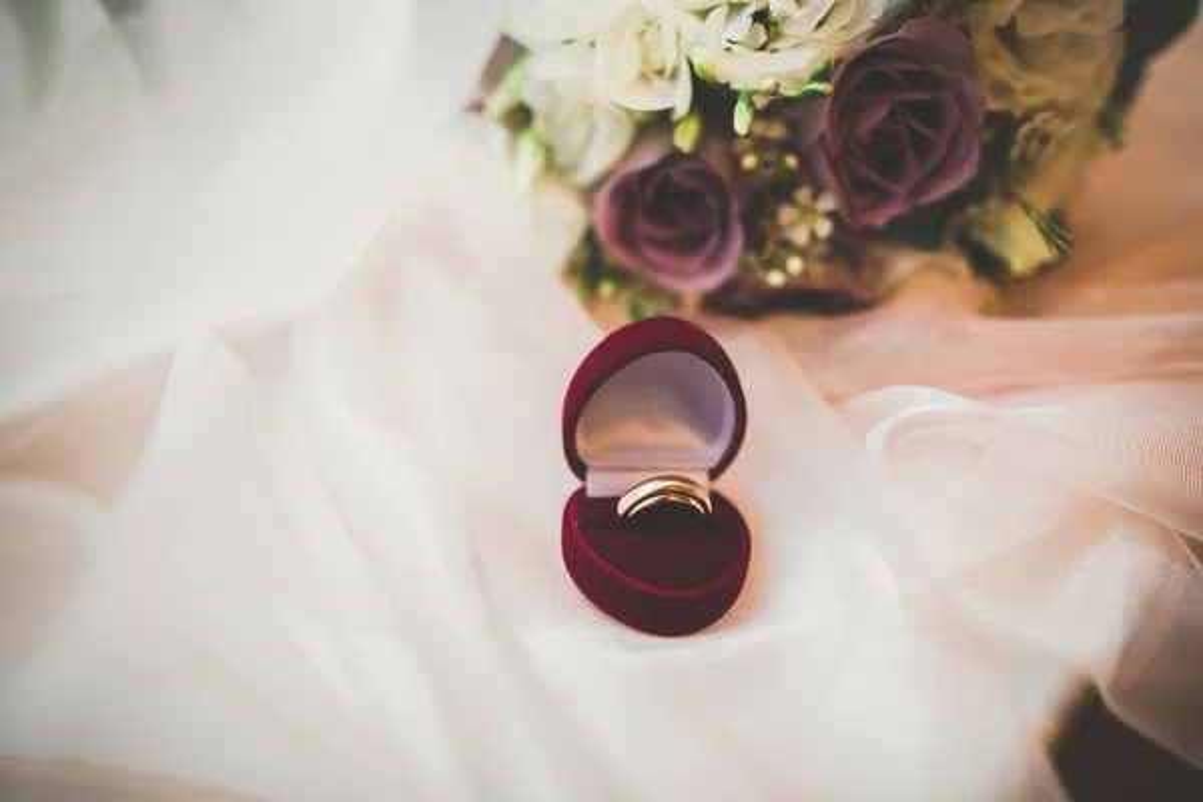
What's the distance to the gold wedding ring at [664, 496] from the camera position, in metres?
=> Depth: 0.361 m.
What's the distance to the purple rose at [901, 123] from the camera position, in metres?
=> Depth: 0.399 m.
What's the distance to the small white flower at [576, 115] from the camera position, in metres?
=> Depth: 0.404 m.
